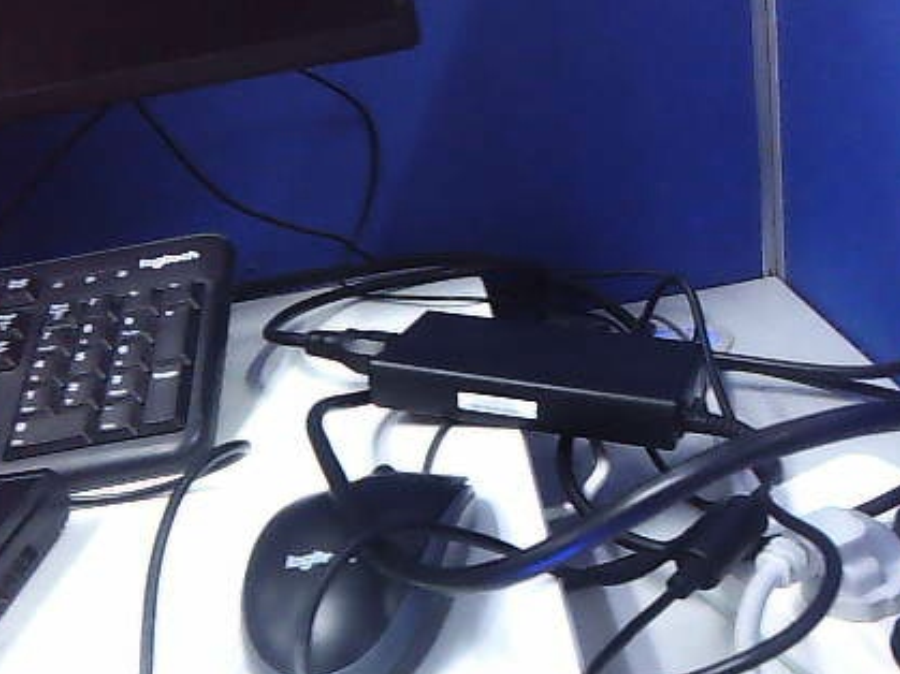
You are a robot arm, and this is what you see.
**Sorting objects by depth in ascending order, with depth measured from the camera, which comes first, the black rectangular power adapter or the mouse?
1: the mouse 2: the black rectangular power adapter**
1

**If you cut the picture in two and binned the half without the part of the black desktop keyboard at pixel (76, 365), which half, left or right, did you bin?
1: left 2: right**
2

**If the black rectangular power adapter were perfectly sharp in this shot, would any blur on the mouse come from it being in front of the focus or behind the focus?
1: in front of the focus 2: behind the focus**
1

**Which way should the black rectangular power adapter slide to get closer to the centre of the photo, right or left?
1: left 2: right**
1

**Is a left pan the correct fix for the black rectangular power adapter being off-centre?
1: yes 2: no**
2

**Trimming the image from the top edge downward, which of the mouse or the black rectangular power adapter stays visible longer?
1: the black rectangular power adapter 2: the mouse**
2

